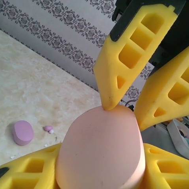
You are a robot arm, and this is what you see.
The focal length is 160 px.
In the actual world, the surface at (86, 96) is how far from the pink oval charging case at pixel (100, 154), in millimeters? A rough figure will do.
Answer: The distance separating the surface at (86, 96) and the pink oval charging case at pixel (100, 154) is roughly 626 mm.
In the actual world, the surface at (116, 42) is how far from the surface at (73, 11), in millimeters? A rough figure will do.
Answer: The distance separating the surface at (116, 42) and the surface at (73, 11) is roughly 711 mm.
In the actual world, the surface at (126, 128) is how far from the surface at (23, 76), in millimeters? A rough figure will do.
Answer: The distance separating the surface at (126, 128) and the surface at (23, 76) is roughly 553 mm.
